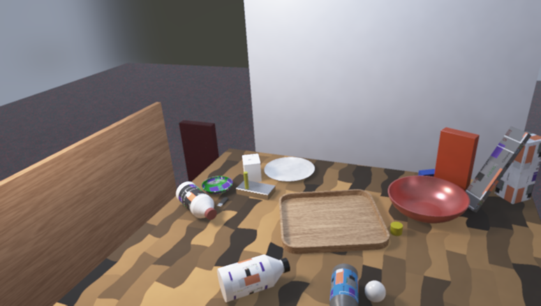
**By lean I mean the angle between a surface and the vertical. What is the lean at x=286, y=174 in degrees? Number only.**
90

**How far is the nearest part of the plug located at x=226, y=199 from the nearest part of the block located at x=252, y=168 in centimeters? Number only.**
9.9

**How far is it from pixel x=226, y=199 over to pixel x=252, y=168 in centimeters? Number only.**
13.4

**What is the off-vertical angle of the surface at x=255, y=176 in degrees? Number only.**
0

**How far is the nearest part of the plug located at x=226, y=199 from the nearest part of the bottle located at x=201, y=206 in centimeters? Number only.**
2.5

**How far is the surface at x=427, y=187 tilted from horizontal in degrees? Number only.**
49

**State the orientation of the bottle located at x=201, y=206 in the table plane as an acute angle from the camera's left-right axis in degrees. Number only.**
53

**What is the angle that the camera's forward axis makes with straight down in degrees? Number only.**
64

